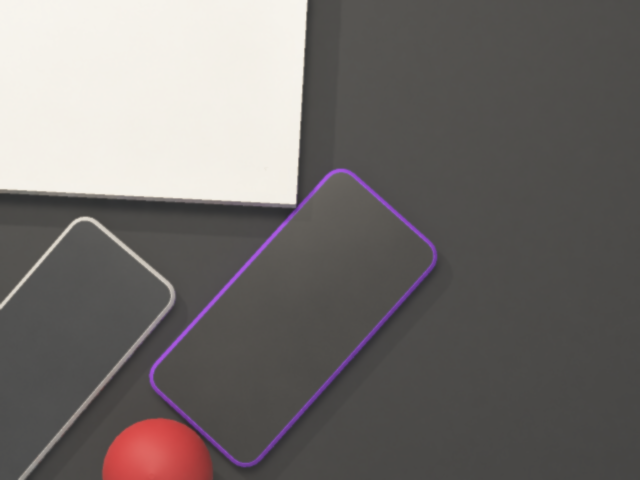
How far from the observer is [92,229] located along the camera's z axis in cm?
79.3

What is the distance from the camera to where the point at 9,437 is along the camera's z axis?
0.781 metres

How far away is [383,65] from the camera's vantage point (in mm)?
811

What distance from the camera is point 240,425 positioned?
781mm

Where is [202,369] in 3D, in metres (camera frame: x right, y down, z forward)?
(-0.063, 0.069, 0.785)

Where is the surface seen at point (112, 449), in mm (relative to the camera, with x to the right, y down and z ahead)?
(-106, 107, 748)

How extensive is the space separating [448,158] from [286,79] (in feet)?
0.325

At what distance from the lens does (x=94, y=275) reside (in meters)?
0.791

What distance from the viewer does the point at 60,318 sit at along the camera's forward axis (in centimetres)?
78.8

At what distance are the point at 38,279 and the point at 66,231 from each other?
3.0 cm

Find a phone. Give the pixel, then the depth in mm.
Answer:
(293,317), 788 mm

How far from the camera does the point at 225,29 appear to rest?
811 mm

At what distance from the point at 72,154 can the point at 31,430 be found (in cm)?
15.1

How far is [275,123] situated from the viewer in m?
0.805

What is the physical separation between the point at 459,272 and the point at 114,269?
18.7cm
